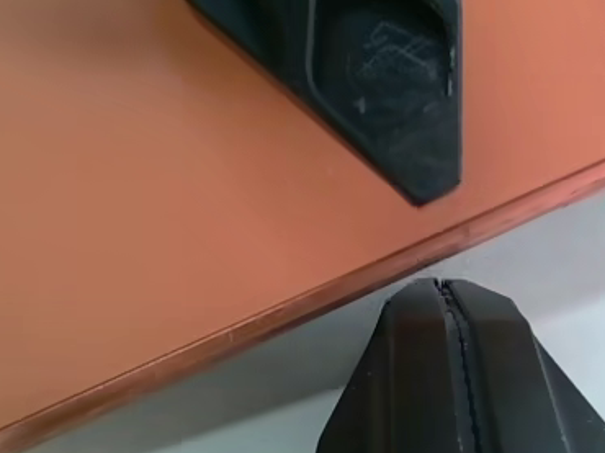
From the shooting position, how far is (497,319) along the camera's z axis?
0.073 m

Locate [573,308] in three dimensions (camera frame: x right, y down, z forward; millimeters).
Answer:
(44, 13, 100)

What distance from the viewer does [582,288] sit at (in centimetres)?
10.2

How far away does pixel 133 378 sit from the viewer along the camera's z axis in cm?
8.5

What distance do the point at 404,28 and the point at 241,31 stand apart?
0.018 m

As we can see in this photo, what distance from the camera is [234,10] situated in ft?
0.229

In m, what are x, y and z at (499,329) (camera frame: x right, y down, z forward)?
(0.023, 0.012, 0.072)

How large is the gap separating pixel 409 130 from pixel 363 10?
0.014 metres

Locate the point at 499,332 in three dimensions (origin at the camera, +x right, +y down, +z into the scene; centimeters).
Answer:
(2.2, 1.2, 7.1)

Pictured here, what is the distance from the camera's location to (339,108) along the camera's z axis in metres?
0.072

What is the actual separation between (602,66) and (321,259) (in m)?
0.049

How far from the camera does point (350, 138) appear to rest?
73 millimetres

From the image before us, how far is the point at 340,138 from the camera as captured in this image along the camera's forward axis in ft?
0.263

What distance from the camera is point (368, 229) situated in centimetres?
8.2

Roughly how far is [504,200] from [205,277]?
0.041m

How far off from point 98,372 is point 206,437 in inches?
0.80

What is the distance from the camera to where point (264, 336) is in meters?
0.086

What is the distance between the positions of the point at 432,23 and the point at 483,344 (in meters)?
0.036
